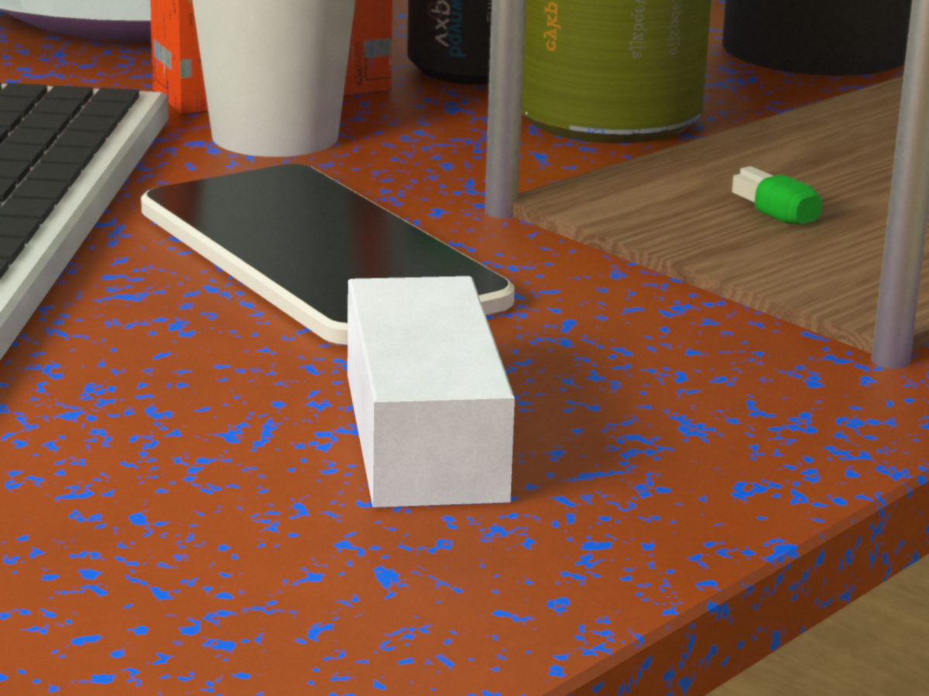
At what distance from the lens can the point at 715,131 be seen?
0.897 meters

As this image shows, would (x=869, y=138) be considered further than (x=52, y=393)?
Yes

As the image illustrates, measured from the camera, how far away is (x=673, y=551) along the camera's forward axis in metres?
0.567

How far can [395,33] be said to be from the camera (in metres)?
1.021

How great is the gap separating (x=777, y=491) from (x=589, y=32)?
30.7 centimetres

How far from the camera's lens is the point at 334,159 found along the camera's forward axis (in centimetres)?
85.0

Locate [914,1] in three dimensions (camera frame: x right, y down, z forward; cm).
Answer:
(13.3, -10.3, 63.5)

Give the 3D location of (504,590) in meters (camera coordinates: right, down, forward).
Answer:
(0.010, 0.062, 0.546)

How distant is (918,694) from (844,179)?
1189 millimetres

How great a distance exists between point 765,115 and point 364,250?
0.253m

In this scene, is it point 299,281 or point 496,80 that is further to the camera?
point 496,80

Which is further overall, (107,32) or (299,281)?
(107,32)

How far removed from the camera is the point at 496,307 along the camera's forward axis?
707 mm

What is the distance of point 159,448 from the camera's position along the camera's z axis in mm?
613

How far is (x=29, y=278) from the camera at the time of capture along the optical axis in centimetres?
69.4

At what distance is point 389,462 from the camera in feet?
1.896

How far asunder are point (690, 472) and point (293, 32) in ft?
0.975
